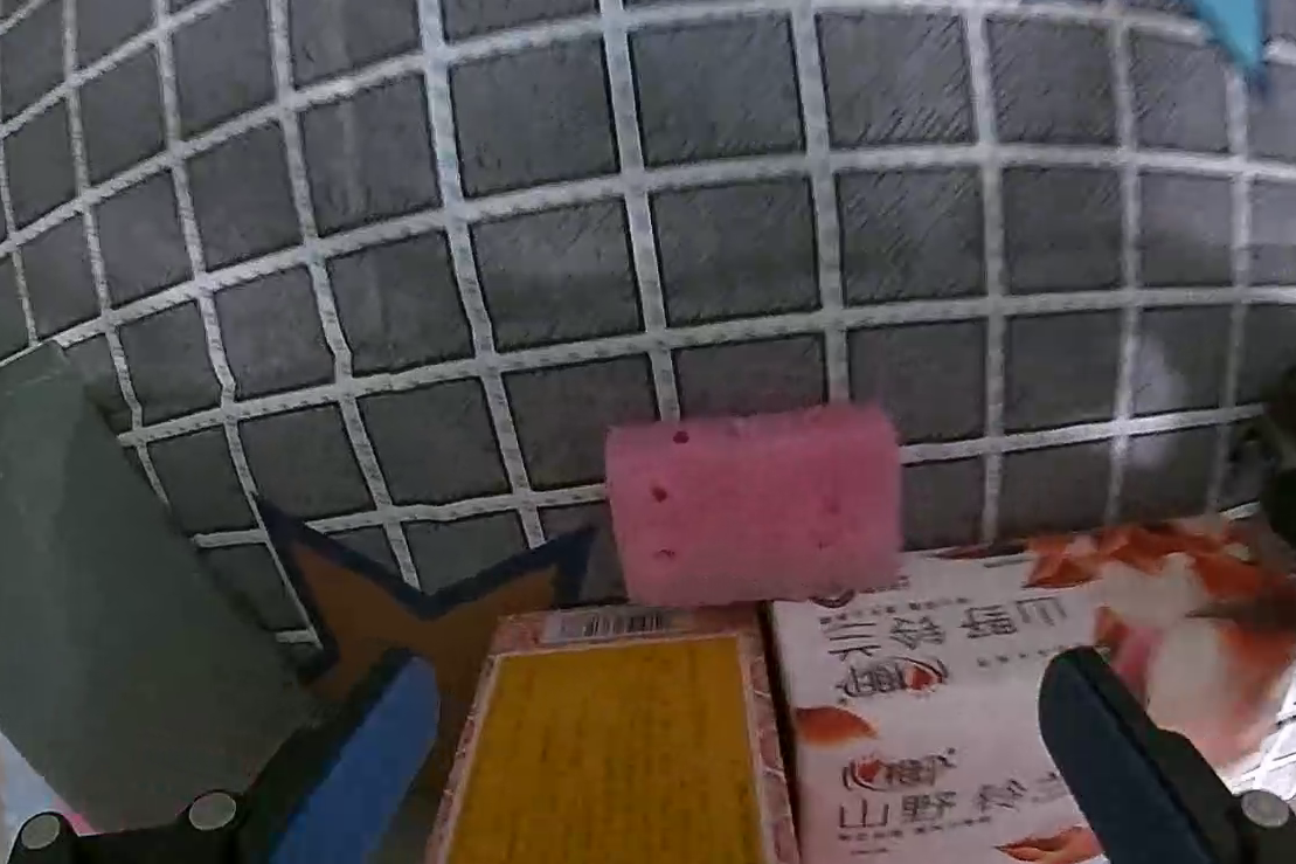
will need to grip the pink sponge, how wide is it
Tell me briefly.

It's about 5.2 centimetres across.

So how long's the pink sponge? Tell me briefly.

7.8 centimetres.

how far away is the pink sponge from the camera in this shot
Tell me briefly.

That's 19.0 centimetres.

